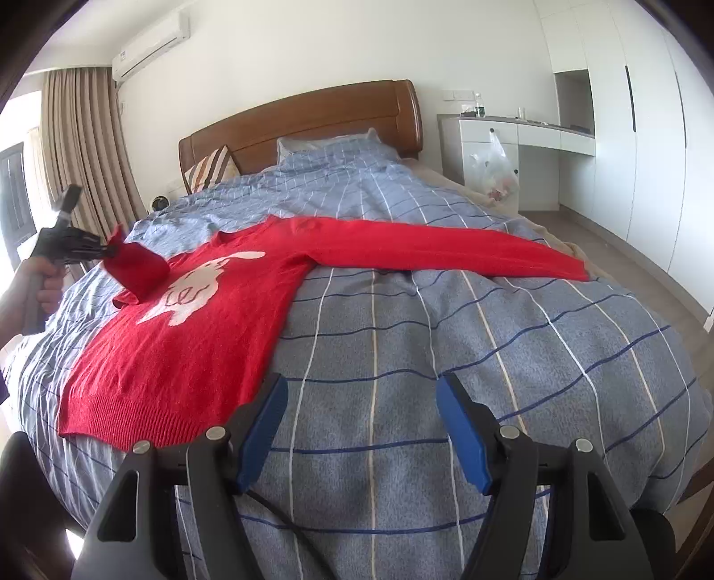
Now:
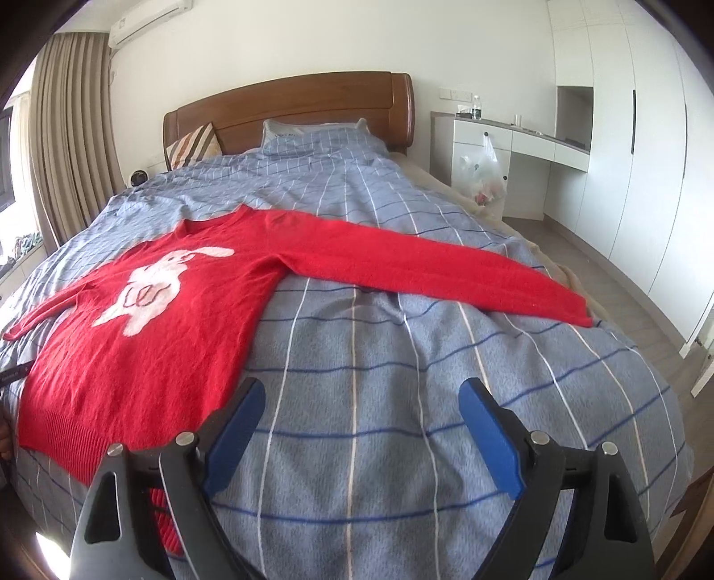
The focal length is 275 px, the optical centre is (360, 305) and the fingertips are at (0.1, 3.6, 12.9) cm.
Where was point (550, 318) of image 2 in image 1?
[547, 276]
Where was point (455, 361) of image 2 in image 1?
[461, 316]
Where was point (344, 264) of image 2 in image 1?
[364, 253]
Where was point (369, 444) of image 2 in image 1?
[388, 383]
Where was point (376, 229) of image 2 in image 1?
[391, 223]
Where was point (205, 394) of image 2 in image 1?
[246, 358]
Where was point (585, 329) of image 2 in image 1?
[581, 283]
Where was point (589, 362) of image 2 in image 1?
[582, 306]
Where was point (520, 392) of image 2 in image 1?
[518, 332]
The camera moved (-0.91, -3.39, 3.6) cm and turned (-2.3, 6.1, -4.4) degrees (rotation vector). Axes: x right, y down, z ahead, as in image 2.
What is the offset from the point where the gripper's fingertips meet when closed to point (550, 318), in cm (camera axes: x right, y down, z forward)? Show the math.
Match in image 1: (547, 276)
Lens distortion: large, but it mostly cancels out here
With the camera's turn undone = (547, 276) rotated by (2.3, -6.1, 4.4) degrees = (509, 280)
Shift in x = 509 − 550 = -41 px
Pixels from centre = 509 − 360 = 149 px
Depth = (focal length × move right − pixels from centre × move ahead) / shift = (275 × (-0.91) − 149 × 3.6) / (-41) = (-250.25 − 536.4) / (-41) = -786.65 / (-41) = 19.2 cm
Right of the camera ≈ 16.0 cm
Down from the camera ≈ 1.0 cm
From the fingertips = (right, down, depth) − fingertips = (16.0, 1.0, 19.2) − (0.1, 3.6, 12.9) = (15.9, -2.6, 6.3) cm
Would the fingertips close on that exact spot? no
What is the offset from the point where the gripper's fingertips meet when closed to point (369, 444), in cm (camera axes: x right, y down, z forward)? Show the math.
Match in image 1: (388, 383)
Lens distortion: too large to triangulate
Depth ≈ 13.9 cm
Right of the camera ≈ 0.5 cm
Down from the camera ≈ 7.7 cm
From the fingertips = (right, down, depth) − fingertips = (0.5, 7.7, 13.9) − (0.1, 3.6, 12.9) = (0.4, 4.1, 1.0) cm
Would the fingertips close on that exact spot? no
